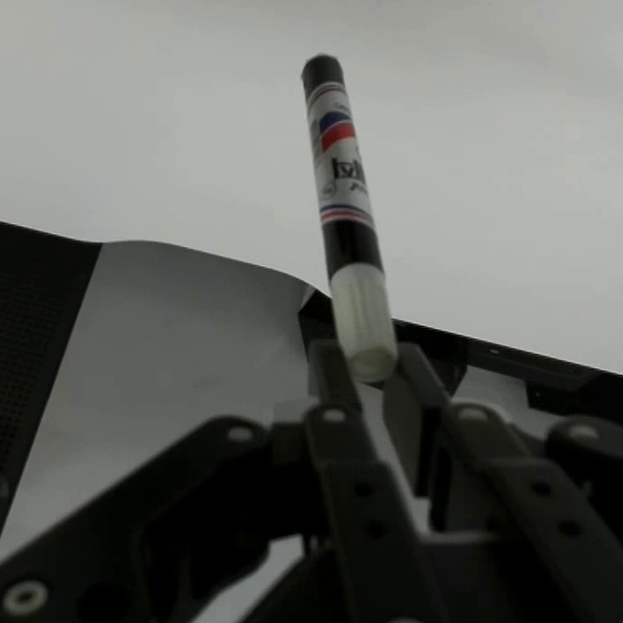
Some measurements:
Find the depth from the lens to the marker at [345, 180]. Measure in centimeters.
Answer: 20
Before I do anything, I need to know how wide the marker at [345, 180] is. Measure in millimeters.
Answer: 14
